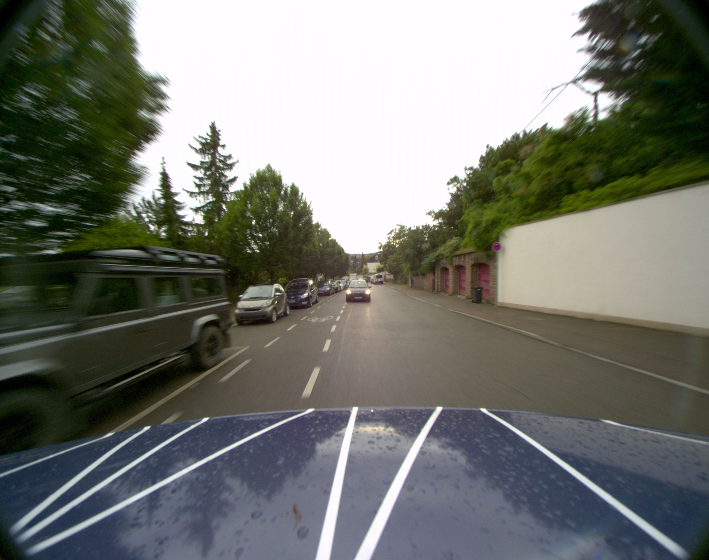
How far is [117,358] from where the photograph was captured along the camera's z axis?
9.73ft

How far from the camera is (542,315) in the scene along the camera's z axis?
923 cm

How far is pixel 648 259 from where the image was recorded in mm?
5867

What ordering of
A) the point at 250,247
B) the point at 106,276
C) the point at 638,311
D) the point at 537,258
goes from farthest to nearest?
the point at 250,247 → the point at 537,258 → the point at 638,311 → the point at 106,276

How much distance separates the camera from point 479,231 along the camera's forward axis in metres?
12.7

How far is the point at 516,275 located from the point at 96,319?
41.2 ft

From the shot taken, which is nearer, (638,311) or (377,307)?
(638,311)

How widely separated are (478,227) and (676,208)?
301 inches

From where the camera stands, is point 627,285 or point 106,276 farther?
point 627,285

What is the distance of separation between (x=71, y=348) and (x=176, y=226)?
15.6 m

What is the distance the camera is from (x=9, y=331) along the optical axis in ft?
8.41

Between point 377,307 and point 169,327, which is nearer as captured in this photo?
point 169,327

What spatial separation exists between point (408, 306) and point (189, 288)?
1222 cm

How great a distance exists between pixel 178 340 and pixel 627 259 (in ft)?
33.2

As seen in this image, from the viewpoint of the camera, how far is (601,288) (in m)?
6.97

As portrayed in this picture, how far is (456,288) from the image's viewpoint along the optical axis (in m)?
18.6

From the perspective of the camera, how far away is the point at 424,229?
30348 mm

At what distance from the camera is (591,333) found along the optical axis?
664cm

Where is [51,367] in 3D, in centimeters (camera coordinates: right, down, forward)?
(-286, 80, 234)

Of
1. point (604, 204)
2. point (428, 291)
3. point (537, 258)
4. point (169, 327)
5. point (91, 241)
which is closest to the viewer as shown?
point (169, 327)

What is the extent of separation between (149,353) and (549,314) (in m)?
11.2

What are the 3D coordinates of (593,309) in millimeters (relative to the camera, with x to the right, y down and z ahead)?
(6918, 775, 7259)

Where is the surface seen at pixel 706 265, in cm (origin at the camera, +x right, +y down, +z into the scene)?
(691, -35, 491)
